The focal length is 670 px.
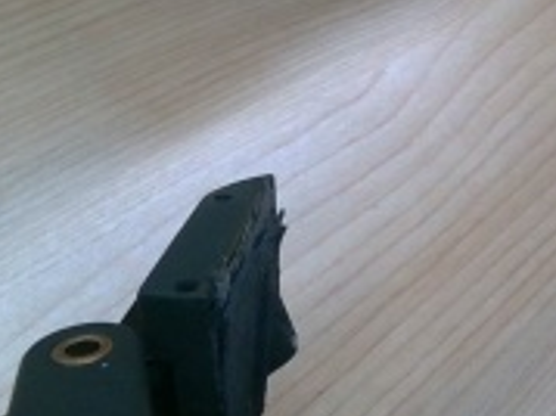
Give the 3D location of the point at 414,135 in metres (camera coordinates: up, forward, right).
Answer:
(0.020, 0.184, 0.038)

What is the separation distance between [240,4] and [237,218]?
0.110 m

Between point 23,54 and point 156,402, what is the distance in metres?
0.120

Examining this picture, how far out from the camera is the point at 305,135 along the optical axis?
17.7 centimetres

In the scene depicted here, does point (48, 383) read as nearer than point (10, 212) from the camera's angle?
Yes

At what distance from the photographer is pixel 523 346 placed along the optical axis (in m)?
0.169

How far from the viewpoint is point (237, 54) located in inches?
7.12

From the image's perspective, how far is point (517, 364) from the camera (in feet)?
0.549

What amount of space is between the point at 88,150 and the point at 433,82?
9.5 cm

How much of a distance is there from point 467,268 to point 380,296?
0.087 ft

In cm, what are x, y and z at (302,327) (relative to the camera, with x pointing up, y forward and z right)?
(-2.8, 15.9, 0.6)

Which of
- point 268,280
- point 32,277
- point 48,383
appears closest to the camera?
point 48,383

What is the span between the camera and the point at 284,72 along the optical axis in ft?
0.597

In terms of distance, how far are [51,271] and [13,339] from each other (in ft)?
0.052

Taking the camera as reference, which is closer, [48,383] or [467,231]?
[48,383]

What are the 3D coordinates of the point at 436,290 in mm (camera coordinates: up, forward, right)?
(-21, 170, 41)

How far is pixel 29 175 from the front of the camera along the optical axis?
0.159m

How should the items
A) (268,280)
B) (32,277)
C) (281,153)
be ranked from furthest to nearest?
1. (281,153)
2. (32,277)
3. (268,280)

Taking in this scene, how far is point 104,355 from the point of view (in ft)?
0.238

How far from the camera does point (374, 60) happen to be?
0.190 m

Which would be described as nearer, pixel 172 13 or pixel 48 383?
pixel 48 383

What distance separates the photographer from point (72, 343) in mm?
75
